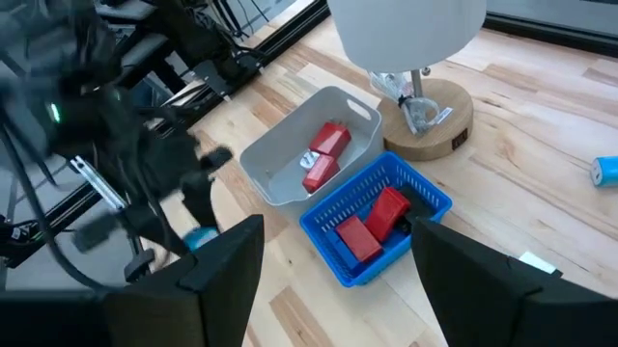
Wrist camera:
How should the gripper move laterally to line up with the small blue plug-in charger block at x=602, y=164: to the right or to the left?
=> right
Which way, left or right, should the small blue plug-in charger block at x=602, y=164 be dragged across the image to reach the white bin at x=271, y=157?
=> left
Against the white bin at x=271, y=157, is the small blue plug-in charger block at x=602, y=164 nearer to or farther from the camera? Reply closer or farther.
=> closer
